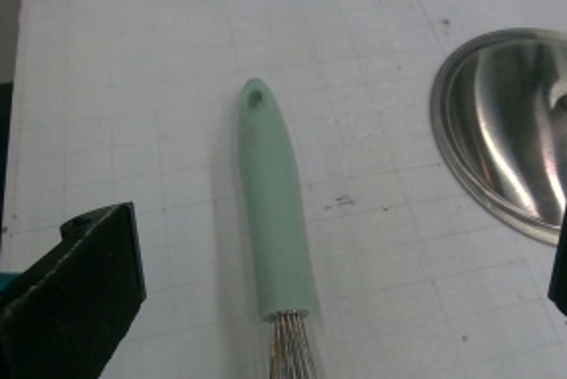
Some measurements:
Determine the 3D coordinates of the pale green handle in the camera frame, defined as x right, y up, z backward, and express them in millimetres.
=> (-15, 23, -197)
